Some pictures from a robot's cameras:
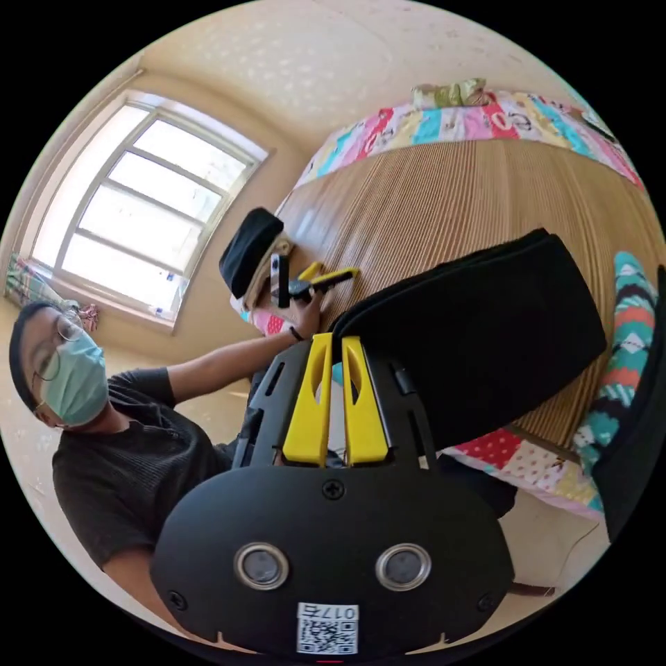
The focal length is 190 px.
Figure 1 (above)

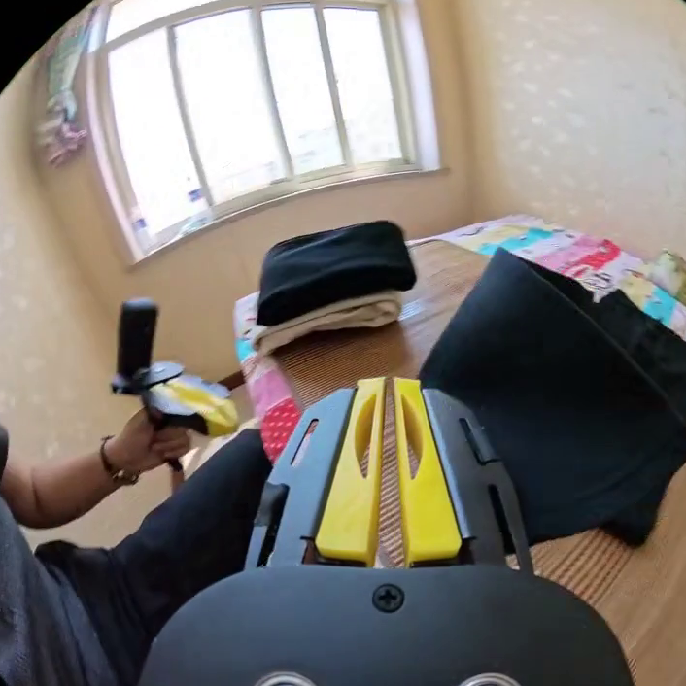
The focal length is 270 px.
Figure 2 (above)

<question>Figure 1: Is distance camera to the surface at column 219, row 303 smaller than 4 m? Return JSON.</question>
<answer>{"estimate": true}</answer>
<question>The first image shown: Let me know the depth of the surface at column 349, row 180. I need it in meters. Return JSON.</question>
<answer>{"estimate_m": 0.75}</answer>
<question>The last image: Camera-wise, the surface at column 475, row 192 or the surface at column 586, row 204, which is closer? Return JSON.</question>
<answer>{"estimate": "surface at column 586, row 204"}</answer>
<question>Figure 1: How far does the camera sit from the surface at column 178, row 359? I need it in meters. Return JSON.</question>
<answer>{"estimate_m": 1.57}</answer>
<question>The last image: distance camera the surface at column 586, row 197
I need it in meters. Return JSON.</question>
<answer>{"estimate_m": 1.00}</answer>
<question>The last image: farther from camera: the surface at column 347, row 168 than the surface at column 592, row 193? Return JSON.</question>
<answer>{"estimate": true}</answer>
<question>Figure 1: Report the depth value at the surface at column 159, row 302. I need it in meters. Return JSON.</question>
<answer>{"estimate_m": 1.40}</answer>
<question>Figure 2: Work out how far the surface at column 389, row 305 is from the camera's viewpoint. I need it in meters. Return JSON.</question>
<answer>{"estimate_m": 0.67}</answer>
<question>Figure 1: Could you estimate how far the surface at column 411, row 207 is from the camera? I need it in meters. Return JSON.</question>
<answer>{"estimate_m": 0.48}</answer>
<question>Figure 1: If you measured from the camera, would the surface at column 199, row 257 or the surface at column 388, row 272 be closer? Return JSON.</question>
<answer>{"estimate": "surface at column 388, row 272"}</answer>
